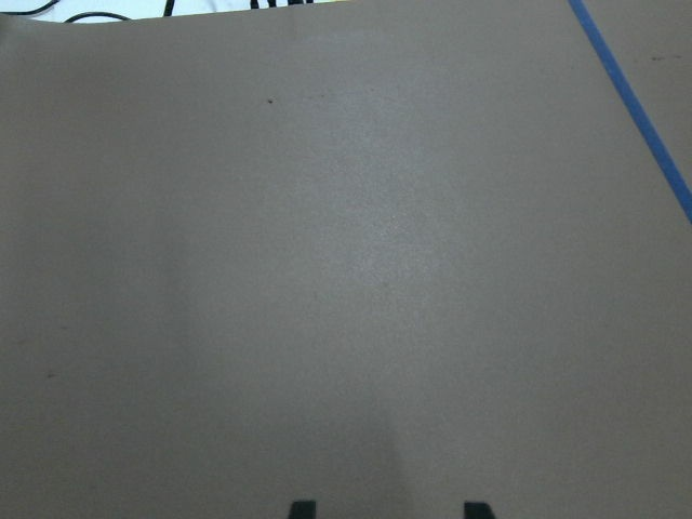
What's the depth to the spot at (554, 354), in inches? 9.1 in
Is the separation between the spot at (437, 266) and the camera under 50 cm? yes
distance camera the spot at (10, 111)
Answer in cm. 27.3 cm
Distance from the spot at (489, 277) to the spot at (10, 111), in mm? 271 mm
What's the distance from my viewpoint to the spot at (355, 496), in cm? 20.0 cm
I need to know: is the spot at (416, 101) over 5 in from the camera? yes
